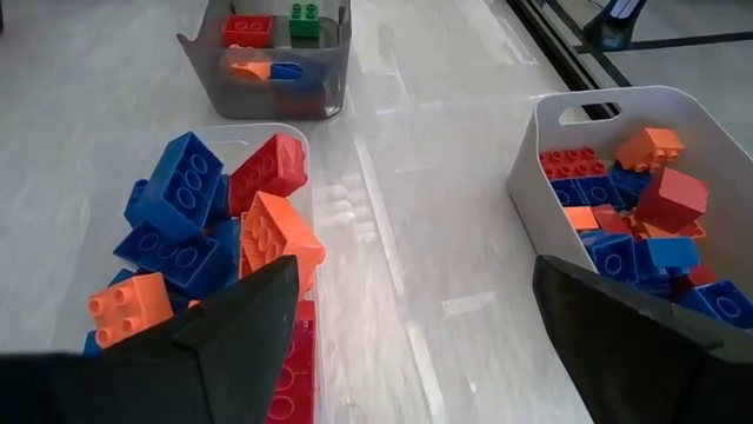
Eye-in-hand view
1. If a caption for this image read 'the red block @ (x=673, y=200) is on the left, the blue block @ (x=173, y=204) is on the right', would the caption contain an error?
yes
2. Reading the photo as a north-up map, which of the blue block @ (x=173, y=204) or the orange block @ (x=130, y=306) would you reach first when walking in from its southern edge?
the orange block
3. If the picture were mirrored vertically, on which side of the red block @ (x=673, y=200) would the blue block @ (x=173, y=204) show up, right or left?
left
